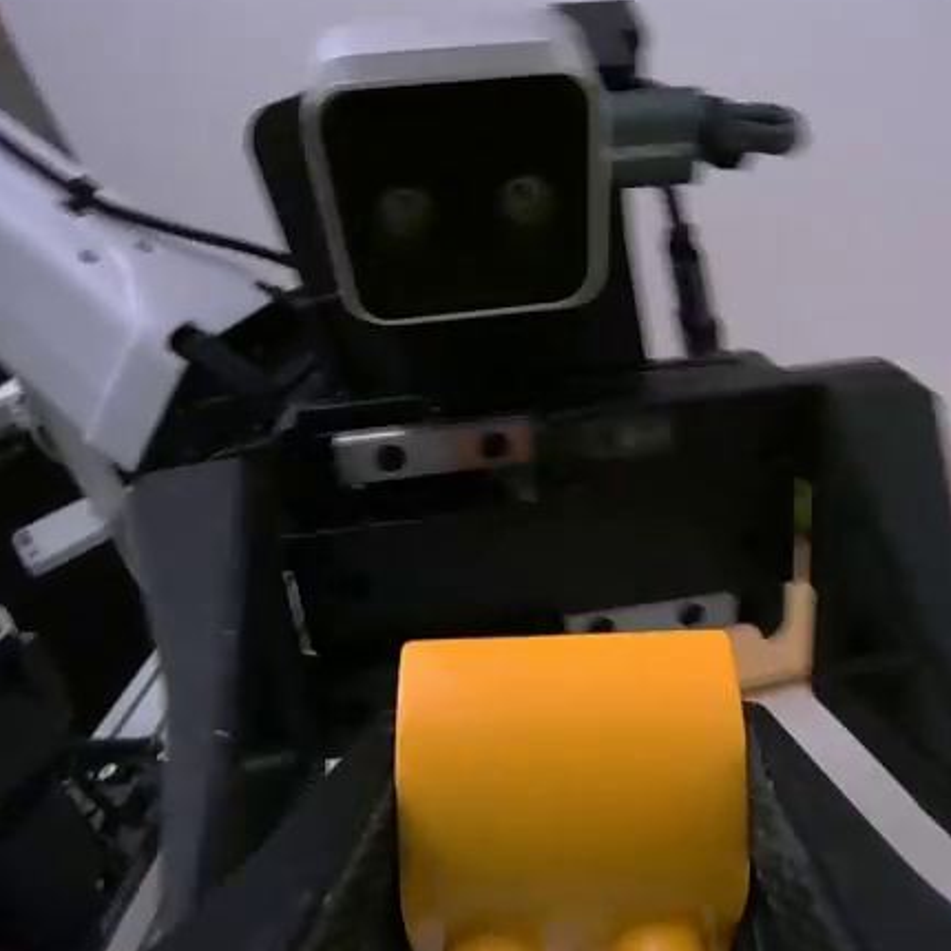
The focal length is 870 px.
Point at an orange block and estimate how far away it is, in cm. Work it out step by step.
Location: (569, 770)
Opposite edges: (398, 803), (747, 787)
Size in the image = √((747 − 398)² + (803 − 787)²) = 349 px
Real size ≈ 3.2 cm
Depth = focal length × real size ÷ size in the image = 870 × 3.2 ÷ 349 = 8.0 cm
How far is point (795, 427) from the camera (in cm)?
16.2
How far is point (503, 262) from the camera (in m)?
0.128
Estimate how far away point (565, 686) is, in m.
0.082
